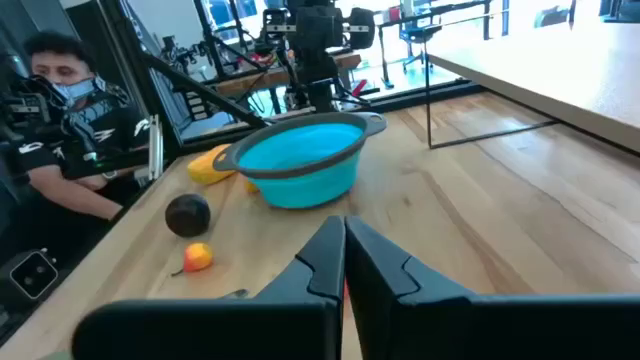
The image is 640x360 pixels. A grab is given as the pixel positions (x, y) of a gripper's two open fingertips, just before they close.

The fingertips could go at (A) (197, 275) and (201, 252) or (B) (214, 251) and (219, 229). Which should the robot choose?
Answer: A

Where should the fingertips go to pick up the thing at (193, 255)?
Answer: [[174, 278], [221, 247]]

